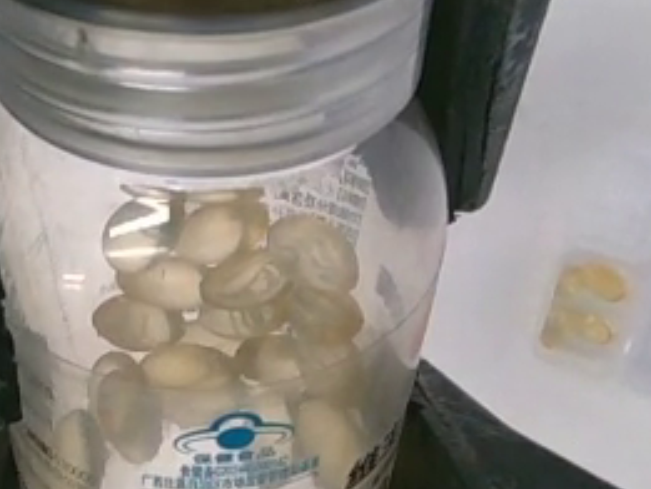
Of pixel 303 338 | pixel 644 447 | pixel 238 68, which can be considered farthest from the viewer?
pixel 644 447

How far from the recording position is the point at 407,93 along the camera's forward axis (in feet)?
0.29

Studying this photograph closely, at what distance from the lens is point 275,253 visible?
85mm

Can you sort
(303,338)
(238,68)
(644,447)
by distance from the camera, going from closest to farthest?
(238,68)
(303,338)
(644,447)

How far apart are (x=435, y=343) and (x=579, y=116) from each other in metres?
0.10

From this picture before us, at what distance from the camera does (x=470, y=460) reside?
0.324 feet

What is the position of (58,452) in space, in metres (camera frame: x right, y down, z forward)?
(-0.028, 0.022, 0.099)

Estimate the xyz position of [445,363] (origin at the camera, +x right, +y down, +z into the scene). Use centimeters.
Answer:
(4.2, 4.2, 35.4)

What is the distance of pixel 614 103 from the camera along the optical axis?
353 mm

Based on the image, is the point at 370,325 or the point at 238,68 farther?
the point at 370,325

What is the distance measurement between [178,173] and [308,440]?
3.5 centimetres

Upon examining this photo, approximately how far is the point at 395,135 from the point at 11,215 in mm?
36

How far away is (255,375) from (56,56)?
0.115 ft

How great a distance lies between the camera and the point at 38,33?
0.07m

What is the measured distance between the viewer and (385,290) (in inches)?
3.75

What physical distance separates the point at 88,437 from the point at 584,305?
0.28 meters

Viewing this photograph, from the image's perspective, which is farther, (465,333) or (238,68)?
(465,333)

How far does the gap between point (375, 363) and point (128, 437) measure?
0.03 meters

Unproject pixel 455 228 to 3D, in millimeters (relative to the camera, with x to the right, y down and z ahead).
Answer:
(45, -6, 356)

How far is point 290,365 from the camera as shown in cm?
9.1

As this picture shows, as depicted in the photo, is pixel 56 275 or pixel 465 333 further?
pixel 465 333

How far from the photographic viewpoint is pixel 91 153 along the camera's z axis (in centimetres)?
7.6

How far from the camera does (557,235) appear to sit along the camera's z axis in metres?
0.35
